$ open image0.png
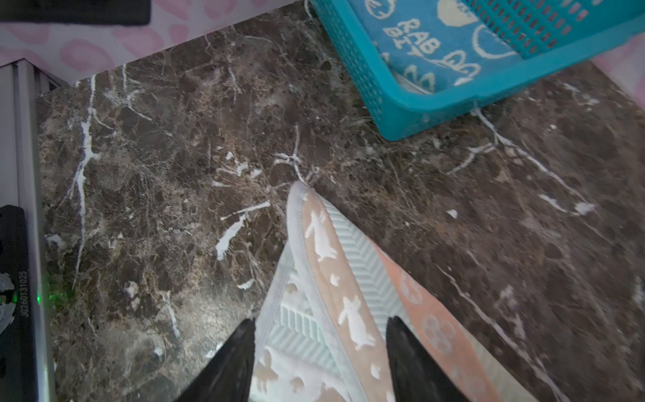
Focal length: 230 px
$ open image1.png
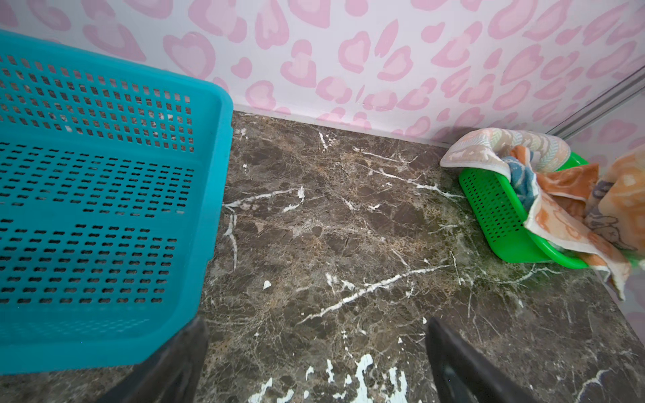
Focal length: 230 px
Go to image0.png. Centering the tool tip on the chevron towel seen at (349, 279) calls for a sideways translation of 0.029 meters to the right.
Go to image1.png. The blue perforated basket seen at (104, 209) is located 0.296 meters from the end effector's fingertips.
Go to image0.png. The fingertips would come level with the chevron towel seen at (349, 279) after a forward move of 0.094 meters.
